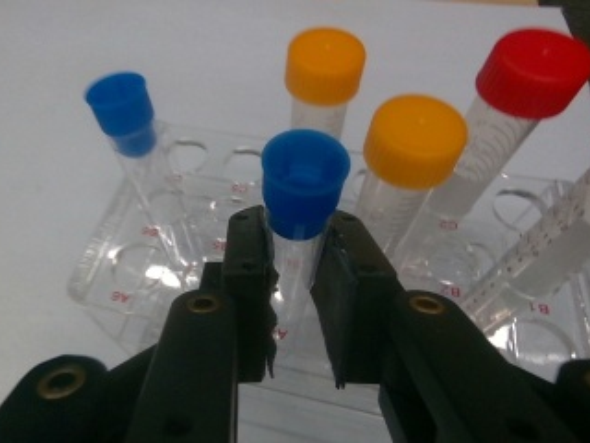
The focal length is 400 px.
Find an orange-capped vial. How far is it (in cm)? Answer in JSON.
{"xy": [327, 52], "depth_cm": 10.4}
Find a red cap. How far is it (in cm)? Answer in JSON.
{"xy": [539, 69], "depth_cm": 8.8}
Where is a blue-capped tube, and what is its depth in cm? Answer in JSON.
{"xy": [305, 159], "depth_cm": 7.0}
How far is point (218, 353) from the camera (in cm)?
5.9
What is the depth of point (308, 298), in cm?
9.7
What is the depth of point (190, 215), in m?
0.142
